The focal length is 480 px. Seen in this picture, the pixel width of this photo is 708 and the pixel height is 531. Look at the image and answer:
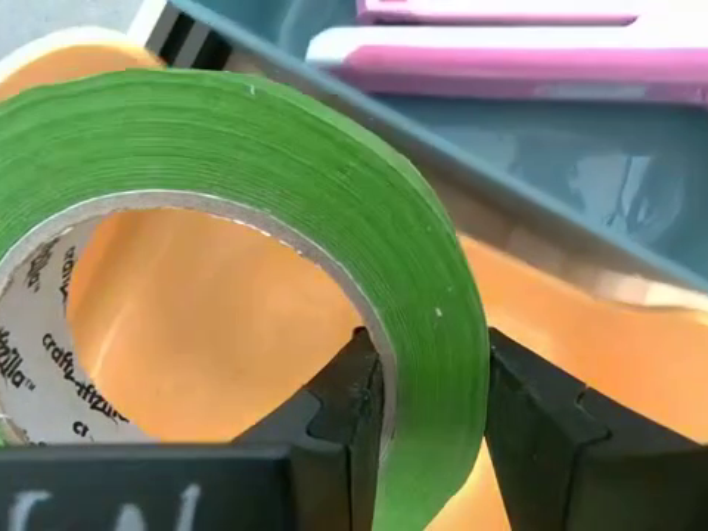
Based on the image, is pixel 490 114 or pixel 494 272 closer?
pixel 494 272

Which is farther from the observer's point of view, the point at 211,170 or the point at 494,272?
the point at 494,272

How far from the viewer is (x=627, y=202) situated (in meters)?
0.17

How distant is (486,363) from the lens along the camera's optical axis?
88mm

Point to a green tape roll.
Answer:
[210, 251]

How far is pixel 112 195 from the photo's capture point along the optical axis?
0.09 m

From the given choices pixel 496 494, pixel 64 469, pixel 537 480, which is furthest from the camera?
pixel 496 494

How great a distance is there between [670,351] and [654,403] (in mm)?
22

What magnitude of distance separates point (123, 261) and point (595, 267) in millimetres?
175

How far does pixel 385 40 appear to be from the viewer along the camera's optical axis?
0.518ft

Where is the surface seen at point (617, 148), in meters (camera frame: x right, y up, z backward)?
(0.101, 0.045, -0.175)

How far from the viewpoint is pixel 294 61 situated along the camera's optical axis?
4.30 inches

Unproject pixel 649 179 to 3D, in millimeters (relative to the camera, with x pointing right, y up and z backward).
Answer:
(113, 33, -174)

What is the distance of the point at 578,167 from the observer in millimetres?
176

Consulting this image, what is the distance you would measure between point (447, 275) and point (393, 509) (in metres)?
0.05

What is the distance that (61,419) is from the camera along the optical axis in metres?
0.12

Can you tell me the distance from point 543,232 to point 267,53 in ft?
0.37

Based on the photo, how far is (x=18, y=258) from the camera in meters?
0.09
